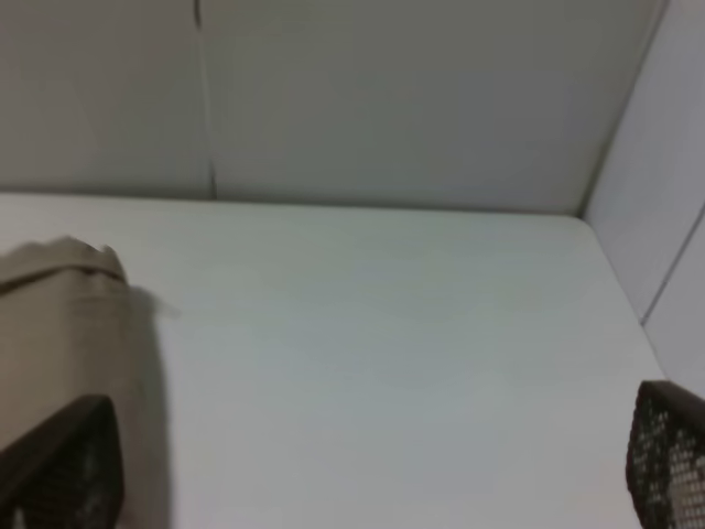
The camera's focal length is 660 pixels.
Teleop check — nudging the hand 20 cm forward, would it still be short of the jeans at pixel (x=66, y=332)? Yes.
Does the jeans at pixel (x=66, y=332) appear on the right-hand side relative to the gripper? No.
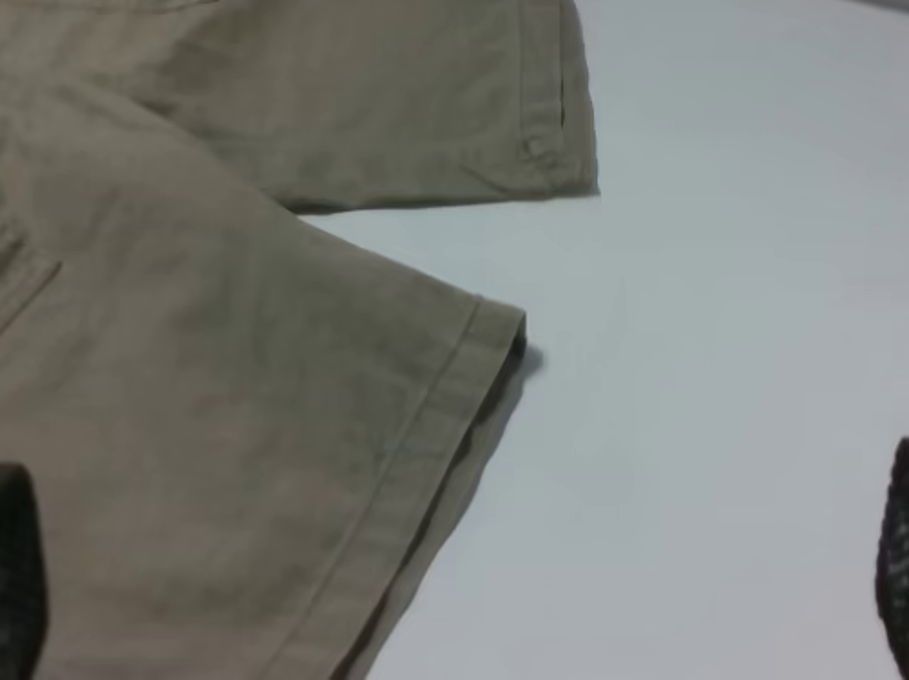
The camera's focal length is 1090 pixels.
Teleop check — nudging the hand 40 cm forward, would it still be short of the leg hems at pixel (x=464, y=375)? No.
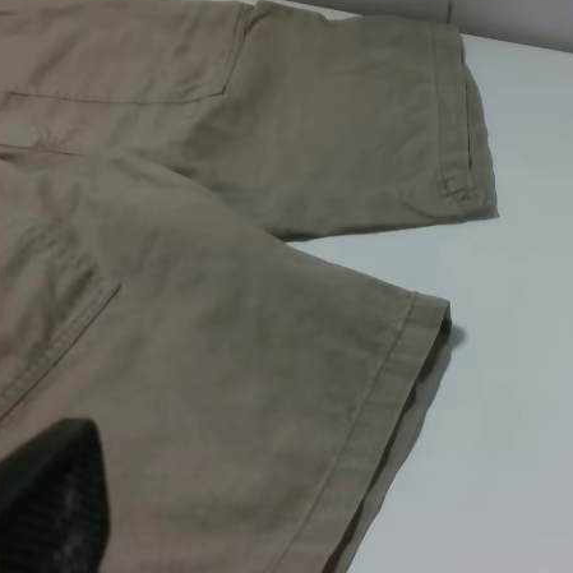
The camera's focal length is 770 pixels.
Teleop check — nudging the hand 10 cm forward, would it still be short of the khaki jeans at pixel (x=198, y=345)? Yes.
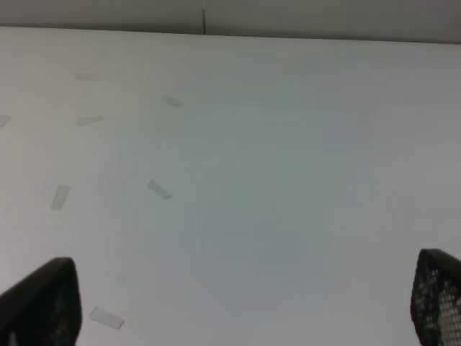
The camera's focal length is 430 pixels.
Teleop check — nudging the hand 18 cm forward, would it still be short of the tape strips? Yes.
